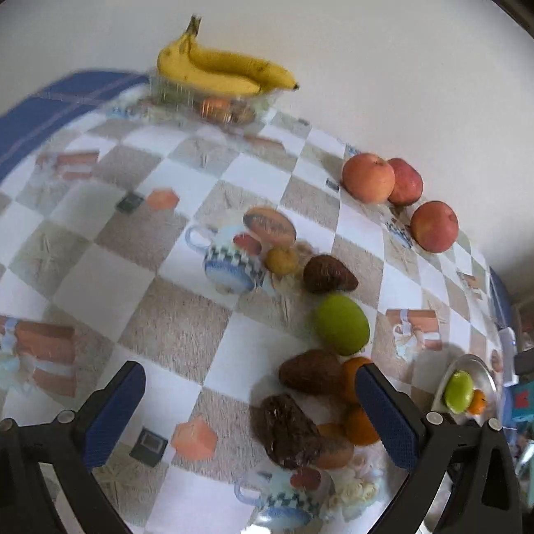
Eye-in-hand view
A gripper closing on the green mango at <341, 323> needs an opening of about 0.041 m.
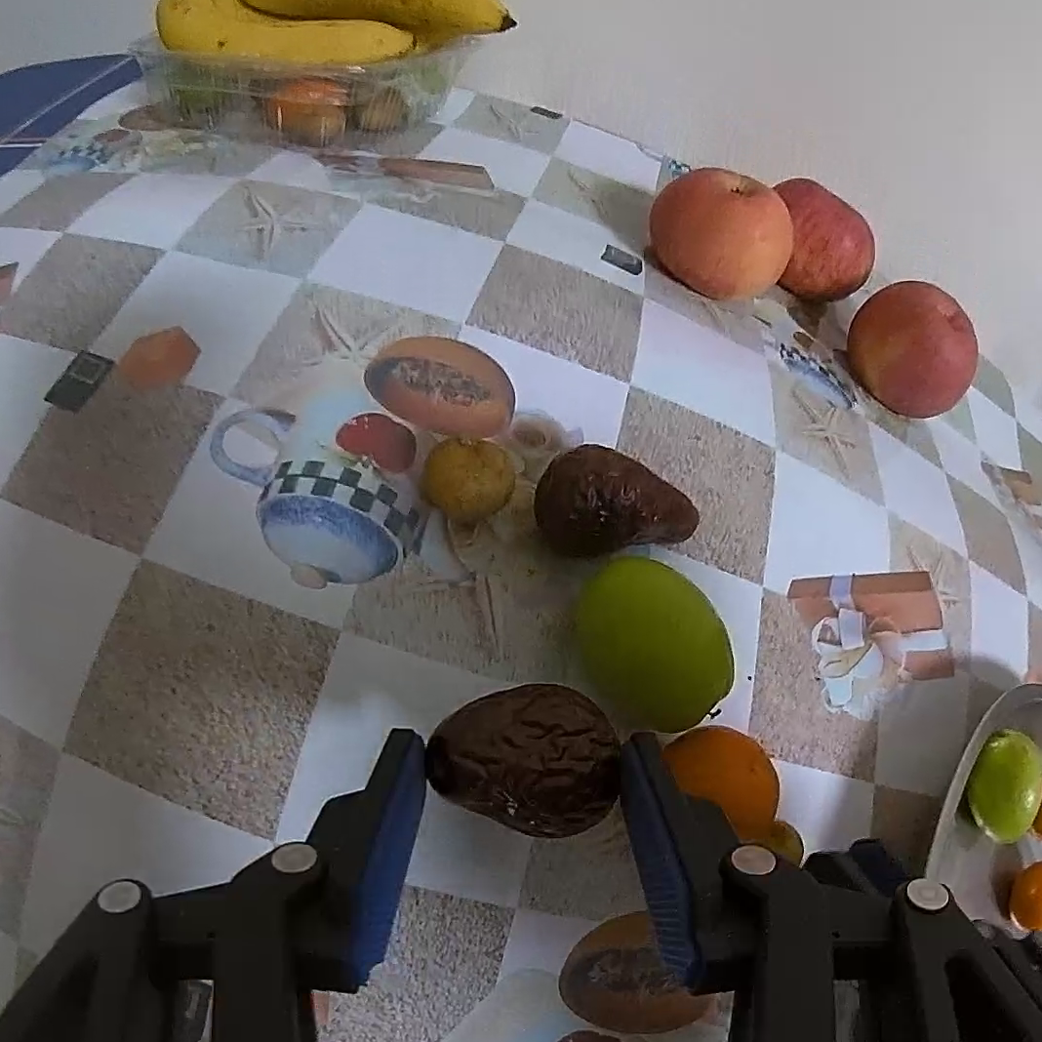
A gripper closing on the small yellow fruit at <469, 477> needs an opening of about 0.027 m.
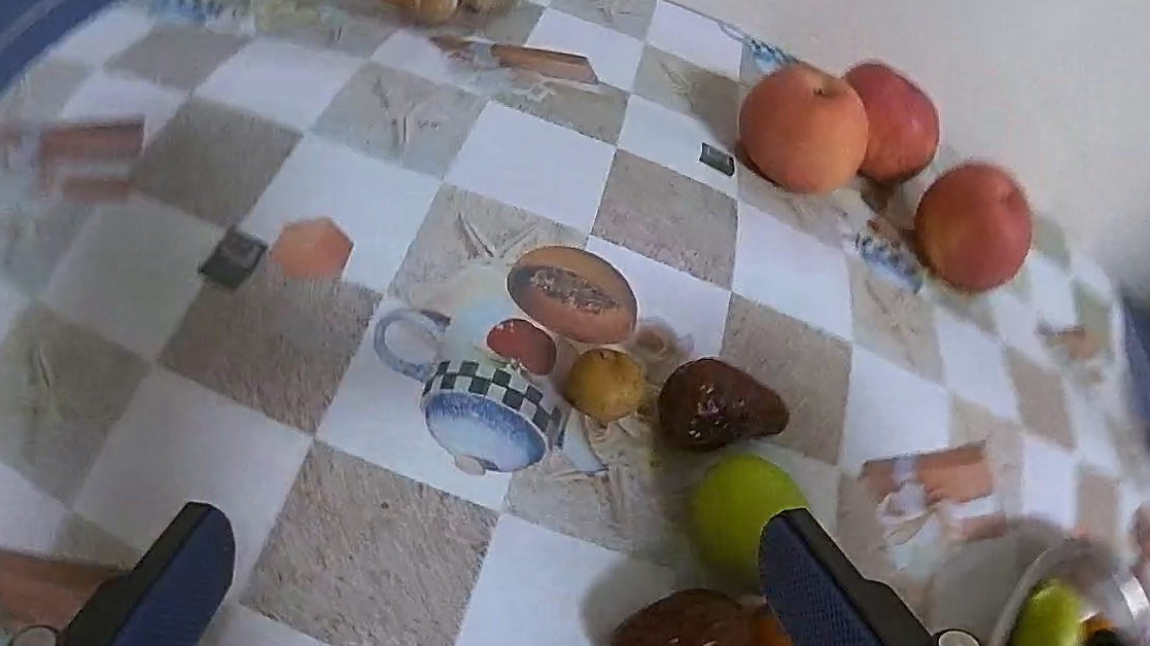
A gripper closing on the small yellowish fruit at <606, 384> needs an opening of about 0.027 m.
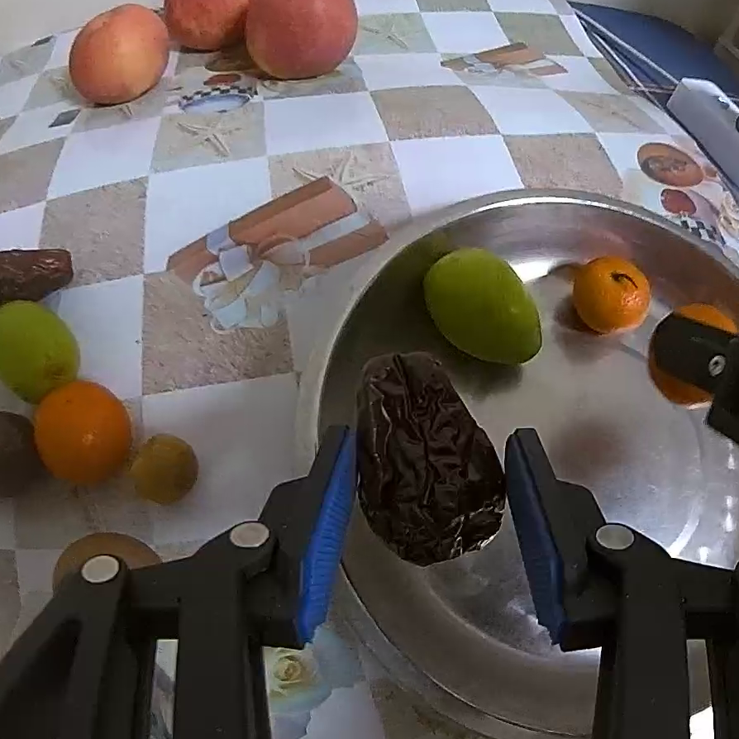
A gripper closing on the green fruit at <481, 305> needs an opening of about 0.037 m.
